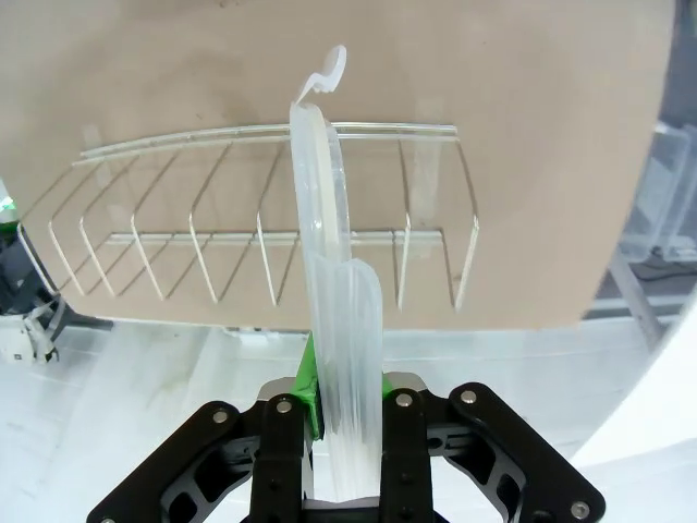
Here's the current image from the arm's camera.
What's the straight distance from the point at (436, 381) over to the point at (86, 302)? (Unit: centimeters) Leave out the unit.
131.9
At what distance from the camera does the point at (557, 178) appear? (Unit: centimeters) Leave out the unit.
25.5
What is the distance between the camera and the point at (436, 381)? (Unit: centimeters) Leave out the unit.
147.8
